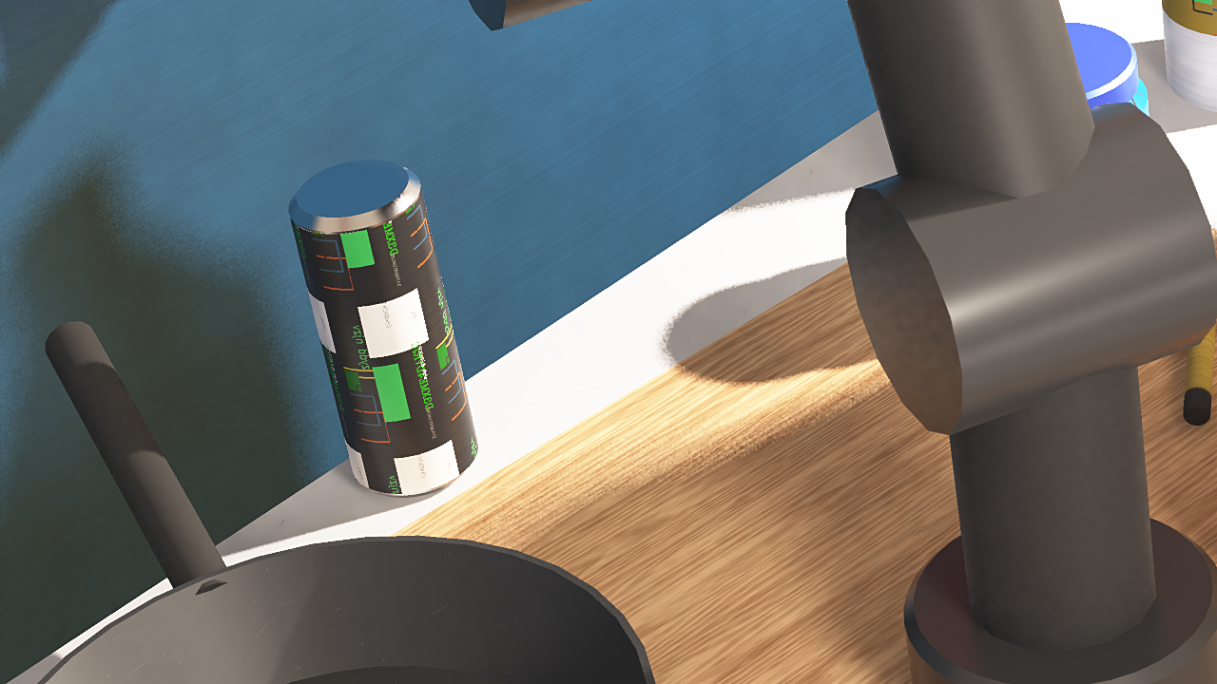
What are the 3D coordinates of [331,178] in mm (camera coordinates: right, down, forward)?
(-110, -65, 1217)

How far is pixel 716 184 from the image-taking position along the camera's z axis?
1801mm

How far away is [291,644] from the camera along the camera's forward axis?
1160mm

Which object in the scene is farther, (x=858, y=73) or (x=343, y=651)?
(x=858, y=73)

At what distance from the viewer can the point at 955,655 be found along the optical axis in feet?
3.482

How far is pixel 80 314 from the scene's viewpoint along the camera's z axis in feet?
4.913

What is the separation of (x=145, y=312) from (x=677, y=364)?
33.7cm

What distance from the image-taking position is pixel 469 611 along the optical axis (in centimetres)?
114.6

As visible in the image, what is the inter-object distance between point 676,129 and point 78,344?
22.71 inches

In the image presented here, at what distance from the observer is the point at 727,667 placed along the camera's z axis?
1.132 meters

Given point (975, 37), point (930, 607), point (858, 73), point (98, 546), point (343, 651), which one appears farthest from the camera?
point (858, 73)

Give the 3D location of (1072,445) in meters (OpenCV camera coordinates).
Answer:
(0.152, 0.034, 1.009)

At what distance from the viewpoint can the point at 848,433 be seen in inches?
49.09

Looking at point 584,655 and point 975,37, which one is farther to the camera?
point 584,655

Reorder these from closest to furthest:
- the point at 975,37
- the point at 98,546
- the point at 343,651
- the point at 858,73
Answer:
1. the point at 975,37
2. the point at 343,651
3. the point at 98,546
4. the point at 858,73

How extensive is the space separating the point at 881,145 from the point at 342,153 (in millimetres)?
302

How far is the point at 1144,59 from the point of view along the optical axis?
4.834 feet

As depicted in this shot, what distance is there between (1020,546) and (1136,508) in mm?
42

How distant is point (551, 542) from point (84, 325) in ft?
0.724

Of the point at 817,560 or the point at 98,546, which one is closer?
the point at 817,560

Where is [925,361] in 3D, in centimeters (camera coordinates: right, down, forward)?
(10.2, 0.6, 99.4)

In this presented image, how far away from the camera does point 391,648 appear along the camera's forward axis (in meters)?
1.158

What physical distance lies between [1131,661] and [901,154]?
195 mm
